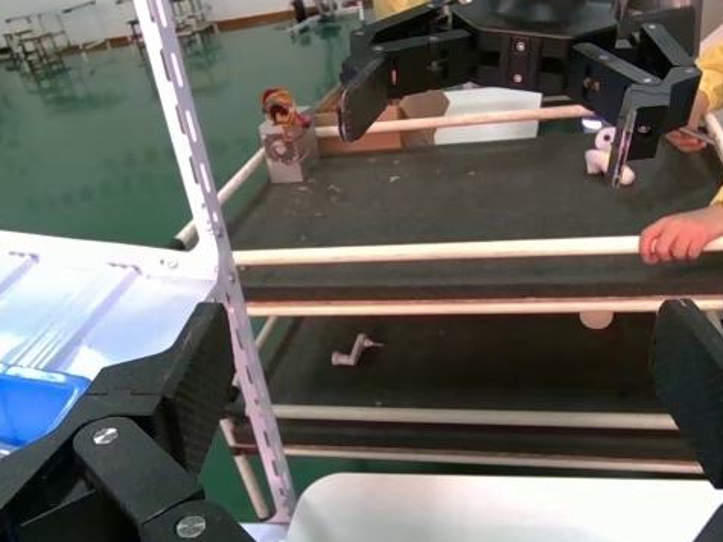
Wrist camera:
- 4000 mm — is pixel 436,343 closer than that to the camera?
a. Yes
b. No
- a.
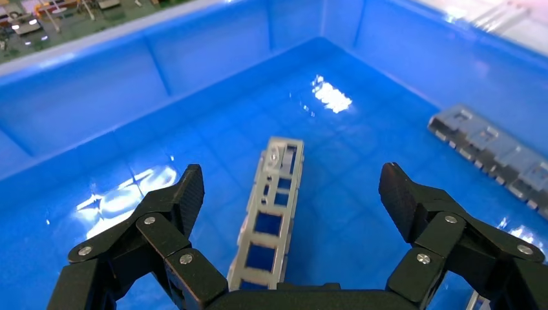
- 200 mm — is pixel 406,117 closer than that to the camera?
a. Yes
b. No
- b.
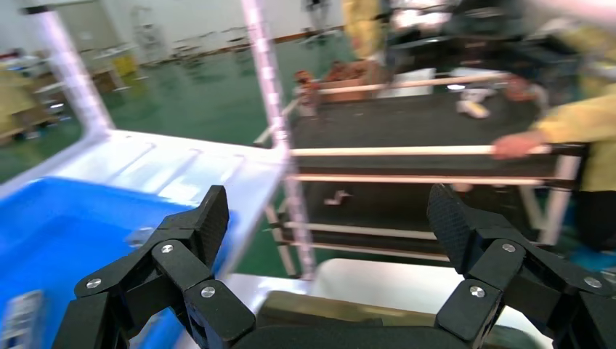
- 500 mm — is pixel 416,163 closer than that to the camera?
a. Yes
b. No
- b.
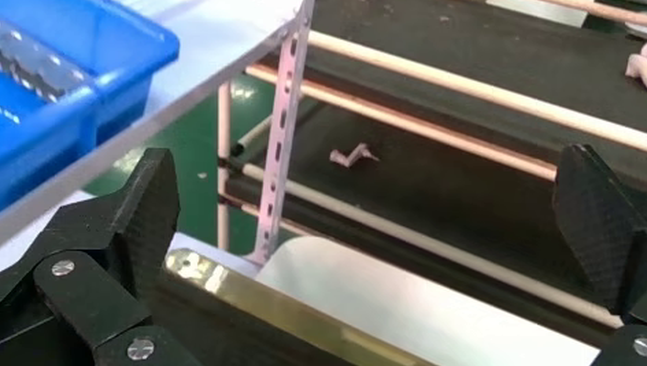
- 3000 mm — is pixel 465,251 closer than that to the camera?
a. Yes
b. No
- a.
